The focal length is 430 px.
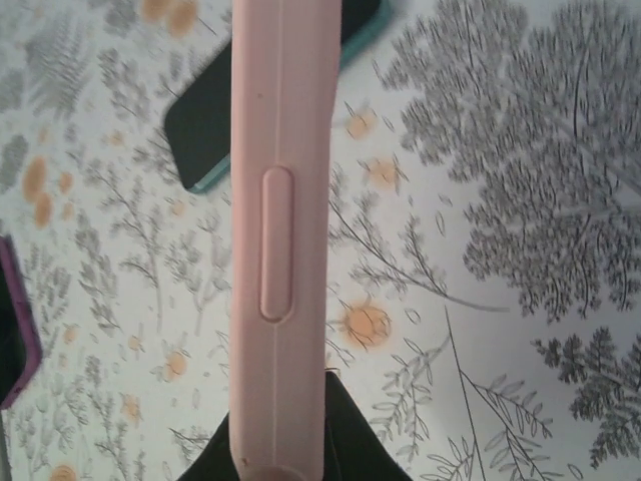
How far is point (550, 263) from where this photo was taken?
0.157 metres

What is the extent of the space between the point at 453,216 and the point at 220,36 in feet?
0.620

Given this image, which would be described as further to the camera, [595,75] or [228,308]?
[228,308]

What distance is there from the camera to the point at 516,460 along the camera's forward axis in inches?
5.94

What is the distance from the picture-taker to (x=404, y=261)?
18.3 centimetres

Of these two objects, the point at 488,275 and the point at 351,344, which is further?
the point at 351,344

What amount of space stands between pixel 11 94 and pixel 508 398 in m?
0.518

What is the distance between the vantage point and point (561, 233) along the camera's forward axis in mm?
157

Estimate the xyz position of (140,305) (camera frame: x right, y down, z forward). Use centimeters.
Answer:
(-11.4, 4.1, 26.3)

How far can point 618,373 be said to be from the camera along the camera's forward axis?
142 mm

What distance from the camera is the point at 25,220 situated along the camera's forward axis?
0.363 meters

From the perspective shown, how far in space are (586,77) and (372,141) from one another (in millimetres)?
83

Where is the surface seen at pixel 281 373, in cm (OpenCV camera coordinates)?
(-0.4, 1.5, 4.7)

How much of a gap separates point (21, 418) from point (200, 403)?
19.8cm

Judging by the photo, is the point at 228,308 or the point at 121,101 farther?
the point at 121,101

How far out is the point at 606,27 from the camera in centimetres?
16.1

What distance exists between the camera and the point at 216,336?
0.228 metres
